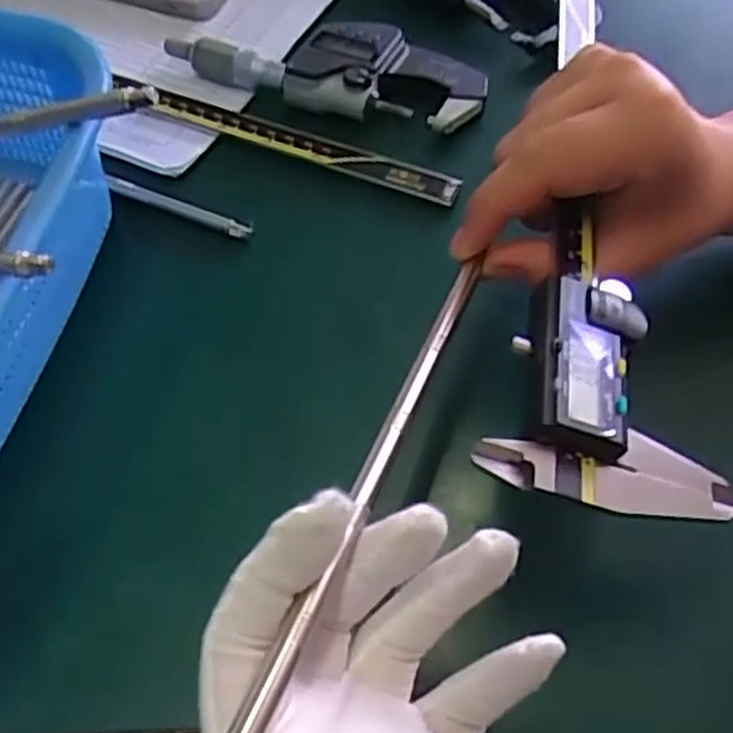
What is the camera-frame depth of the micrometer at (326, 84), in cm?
40.4
